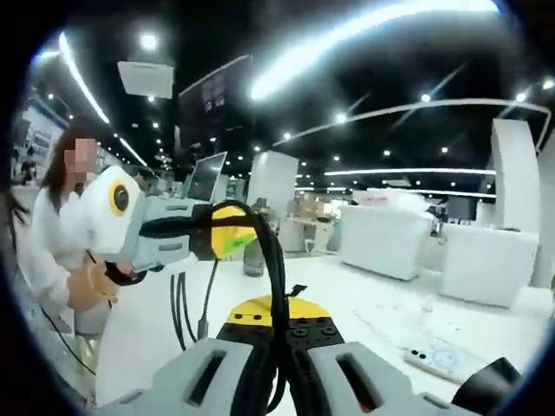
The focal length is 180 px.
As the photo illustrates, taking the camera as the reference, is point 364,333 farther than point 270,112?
No

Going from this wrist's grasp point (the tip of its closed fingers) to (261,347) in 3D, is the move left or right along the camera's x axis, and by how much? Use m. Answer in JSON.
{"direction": "left", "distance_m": 0.021}

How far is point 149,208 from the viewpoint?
156mm

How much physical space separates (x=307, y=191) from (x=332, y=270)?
5.01 m

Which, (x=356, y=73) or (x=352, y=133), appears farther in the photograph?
(x=352, y=133)

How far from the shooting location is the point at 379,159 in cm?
446.9

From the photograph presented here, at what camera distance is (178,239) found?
14.4 centimetres

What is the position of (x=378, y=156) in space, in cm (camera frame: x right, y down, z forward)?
(246.2, -139.1, 435.1)

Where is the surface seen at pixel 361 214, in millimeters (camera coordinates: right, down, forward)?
(317, 27, 739)

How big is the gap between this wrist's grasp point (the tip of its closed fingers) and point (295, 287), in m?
0.41

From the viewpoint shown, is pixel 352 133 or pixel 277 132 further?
pixel 277 132

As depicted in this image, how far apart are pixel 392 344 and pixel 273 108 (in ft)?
12.78

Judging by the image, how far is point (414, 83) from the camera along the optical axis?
1655 millimetres

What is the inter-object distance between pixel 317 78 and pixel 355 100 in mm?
773

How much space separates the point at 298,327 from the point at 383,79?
2.94 m

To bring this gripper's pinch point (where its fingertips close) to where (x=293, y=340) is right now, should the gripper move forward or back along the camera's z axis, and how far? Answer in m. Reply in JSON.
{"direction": "back", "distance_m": 0.066}

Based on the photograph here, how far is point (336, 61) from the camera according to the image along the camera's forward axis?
180.9 cm

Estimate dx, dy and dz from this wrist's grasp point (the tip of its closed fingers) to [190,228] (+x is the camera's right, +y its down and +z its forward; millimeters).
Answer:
(-105, -36, 32)

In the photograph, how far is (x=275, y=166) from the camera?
17.144ft

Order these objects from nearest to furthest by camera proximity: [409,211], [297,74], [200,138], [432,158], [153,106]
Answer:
[409,211]
[200,138]
[297,74]
[153,106]
[432,158]

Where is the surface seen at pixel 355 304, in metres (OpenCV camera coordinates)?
(0.177, 0.251, 0.405)

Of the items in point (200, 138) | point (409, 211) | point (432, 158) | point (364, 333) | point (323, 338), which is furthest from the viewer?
point (432, 158)

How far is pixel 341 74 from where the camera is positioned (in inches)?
80.52

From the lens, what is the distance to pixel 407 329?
260 mm

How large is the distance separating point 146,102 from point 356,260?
169.54 inches

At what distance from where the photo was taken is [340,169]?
17.196ft

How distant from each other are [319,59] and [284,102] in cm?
133.3
